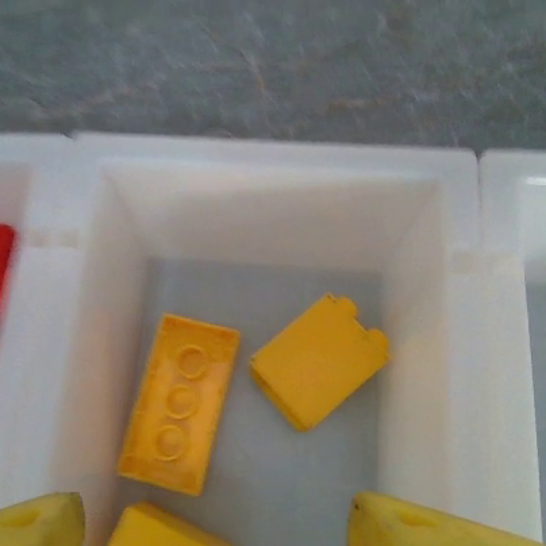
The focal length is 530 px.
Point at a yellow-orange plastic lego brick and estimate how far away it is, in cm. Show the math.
Pixel: (165, 453)
Edges: (158, 484), (200, 322)
Size in the image = sqrt((200 - 158)^2 + (484 - 322)^2) = 167 px
Physical size ≈ 6.2 cm
Distance = focal length * physical size / size in the image = 530 * 6.2 / 167 = 19.7 cm
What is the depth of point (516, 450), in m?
0.13
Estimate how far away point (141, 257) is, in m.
0.21
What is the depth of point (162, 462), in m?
0.19
